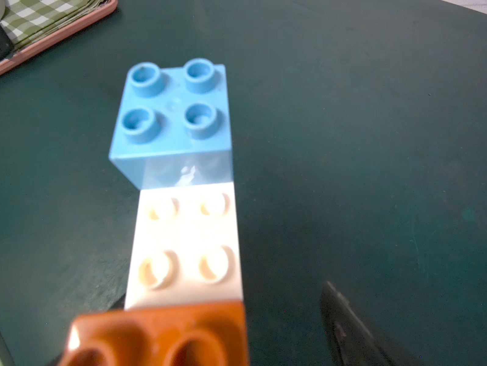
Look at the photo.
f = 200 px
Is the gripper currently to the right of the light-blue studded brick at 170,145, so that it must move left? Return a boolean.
True
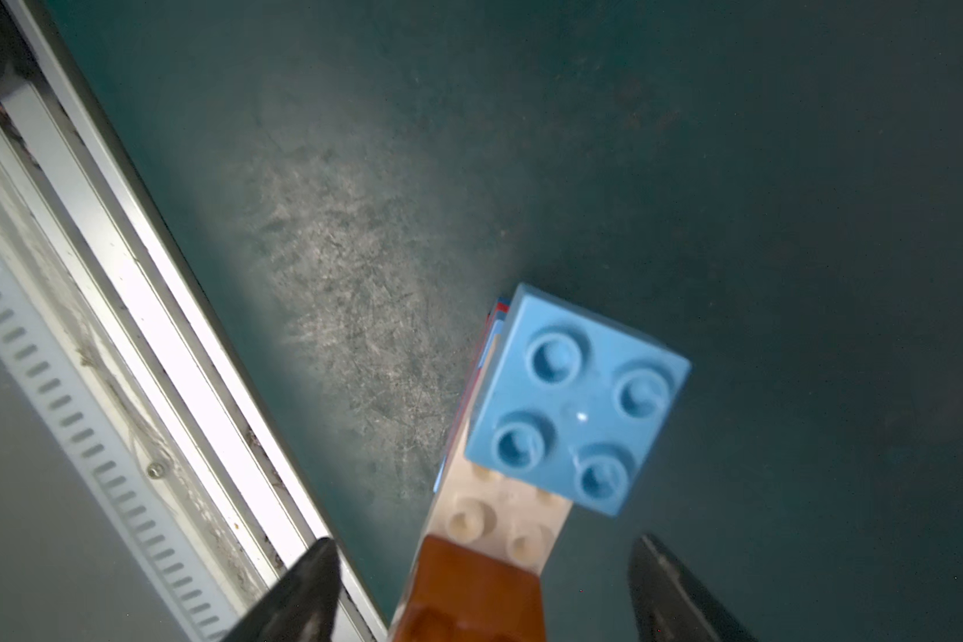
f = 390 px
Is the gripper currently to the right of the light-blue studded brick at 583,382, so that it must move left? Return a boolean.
False
